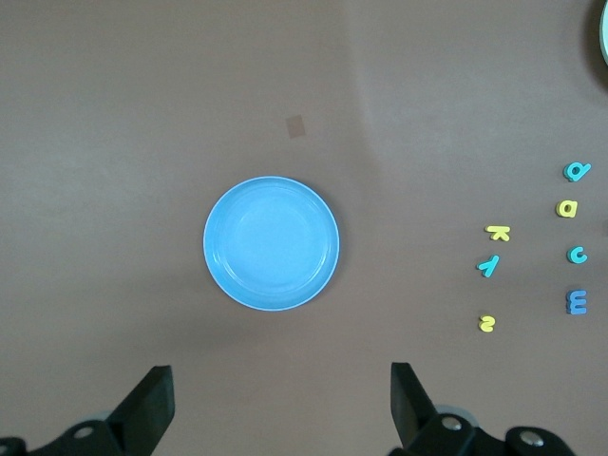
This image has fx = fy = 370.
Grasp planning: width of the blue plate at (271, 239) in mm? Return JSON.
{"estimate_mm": 197}
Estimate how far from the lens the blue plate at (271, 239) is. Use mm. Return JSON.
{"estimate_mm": 554}
